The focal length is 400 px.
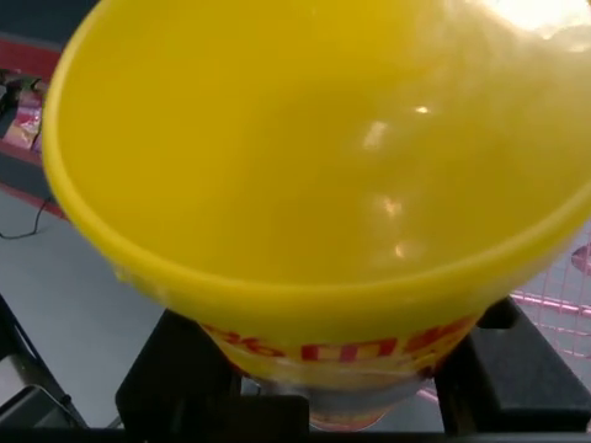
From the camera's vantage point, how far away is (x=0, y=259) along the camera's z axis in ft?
4.902

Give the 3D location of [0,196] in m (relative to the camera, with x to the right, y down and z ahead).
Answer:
(-1.178, -0.101, 1.610)

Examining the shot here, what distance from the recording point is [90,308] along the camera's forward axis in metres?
1.349

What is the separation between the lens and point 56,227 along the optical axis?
4.947 ft

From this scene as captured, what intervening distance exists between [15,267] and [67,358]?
0.438 m

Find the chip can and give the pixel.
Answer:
[323,351]

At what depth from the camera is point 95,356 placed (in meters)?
1.270

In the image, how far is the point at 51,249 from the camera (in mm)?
1476

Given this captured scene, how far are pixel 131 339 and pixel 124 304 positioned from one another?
12.0 centimetres

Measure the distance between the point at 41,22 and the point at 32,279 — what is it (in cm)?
117.3

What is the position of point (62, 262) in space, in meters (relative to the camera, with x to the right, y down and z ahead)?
(-0.834, 0.148, 1.444)

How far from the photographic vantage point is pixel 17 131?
1070mm

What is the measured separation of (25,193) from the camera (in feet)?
5.016

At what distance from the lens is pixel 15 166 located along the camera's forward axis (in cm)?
158.3
